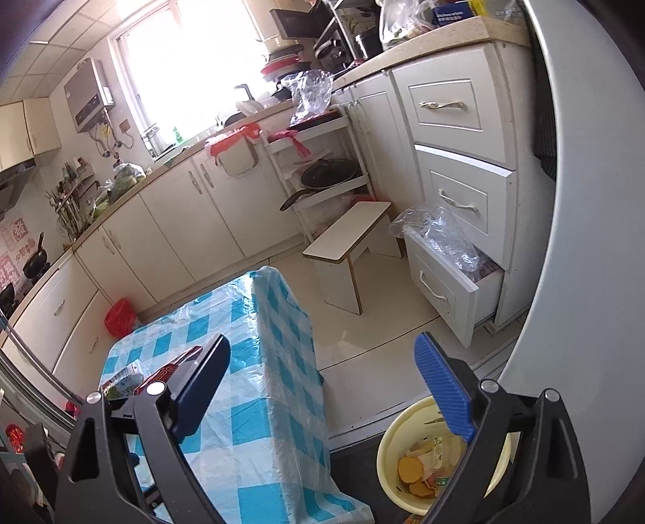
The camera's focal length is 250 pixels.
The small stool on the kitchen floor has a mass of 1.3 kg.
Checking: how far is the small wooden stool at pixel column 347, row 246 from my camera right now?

Around 77.9 centimetres.

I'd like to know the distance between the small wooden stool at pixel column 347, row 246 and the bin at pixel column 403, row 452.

Around 60.4 centimetres.

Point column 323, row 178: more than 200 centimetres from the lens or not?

no

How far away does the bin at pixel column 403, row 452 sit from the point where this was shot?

40.9 centimetres from the camera.

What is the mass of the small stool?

1.3 kg

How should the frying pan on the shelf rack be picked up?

By its handle.

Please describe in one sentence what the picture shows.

The picture shows a kitchen with white cabinets along the walls, a table under a checked cloth, a small stool and a waste bin, with dark gripper parts in the foreground.

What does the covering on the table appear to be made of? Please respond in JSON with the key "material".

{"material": "plastic"}

